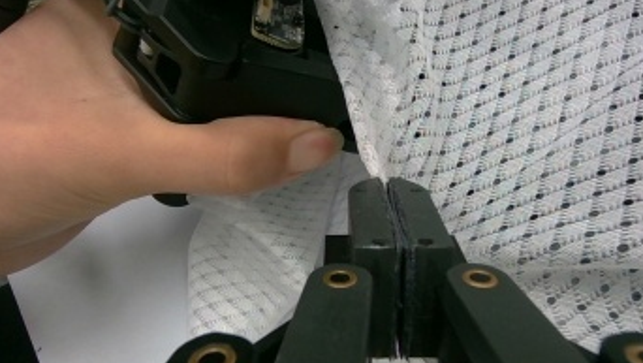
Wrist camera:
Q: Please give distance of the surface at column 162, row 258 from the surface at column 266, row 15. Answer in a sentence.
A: It's about 13.6 centimetres.
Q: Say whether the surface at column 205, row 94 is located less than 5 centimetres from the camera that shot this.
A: nope
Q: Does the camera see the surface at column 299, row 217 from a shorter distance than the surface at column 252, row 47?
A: nope
